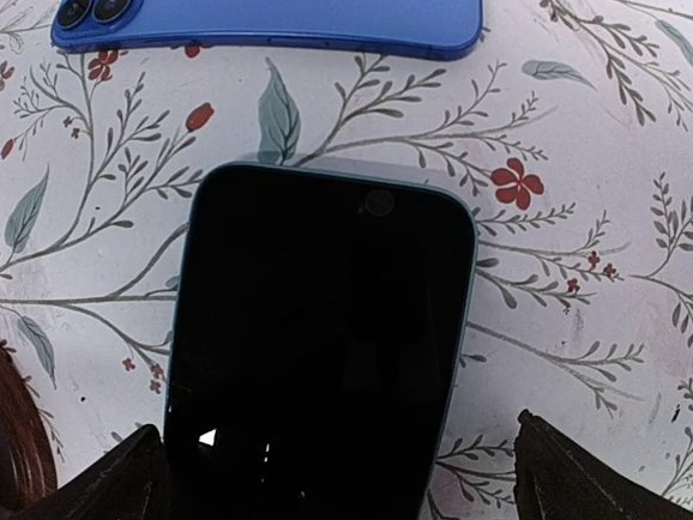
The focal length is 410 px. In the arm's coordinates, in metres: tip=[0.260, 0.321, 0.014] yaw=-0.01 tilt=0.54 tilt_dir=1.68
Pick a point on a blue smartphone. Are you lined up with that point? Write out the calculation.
Blue smartphone: pixel (413, 6)
Spot straight below the gripper: (341, 449)
Gap right in the image ≈ 0.024 m
Gap up in the image ≈ 0.117 m
Image right, in the arm's axes = (cos(yaw), sin(yaw)) = (cos(-0.01), sin(-0.01)) = (1.000, -0.010)
Image up, in the arm's axes = (-sin(yaw), cos(yaw)) = (0.010, 1.000)
Move = gap right · image right + gap up · image up = 0.024 · (1.000, -0.010) + 0.117 · (0.010, 1.000) = (0.025, 0.117) m
Goal = tip + move = (0.260, 0.321) + (0.025, 0.117) = (0.285, 0.438) m
Distance to move = √(0.025² + 0.117²) = 0.120 m
Lined up (within 0.02 m)? 0.120 ≥ 0.02, so no
